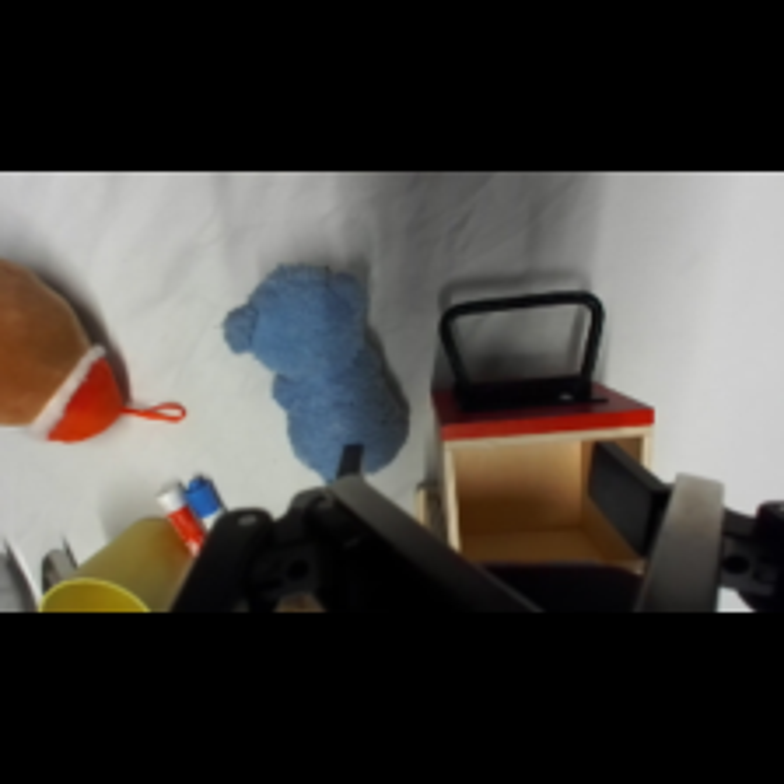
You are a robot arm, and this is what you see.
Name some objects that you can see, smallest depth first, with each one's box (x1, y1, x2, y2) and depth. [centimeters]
blue plush toy: [224, 266, 410, 480]; 23.3 cm
brown plush toy: [0, 259, 186, 441]; 26.0 cm
yellow cup: [42, 518, 192, 612]; 30.1 cm
wooden box: [434, 385, 654, 570]; 32.9 cm
blue marker: [186, 476, 224, 532]; 32.9 cm
red marker: [158, 483, 206, 556]; 33.1 cm

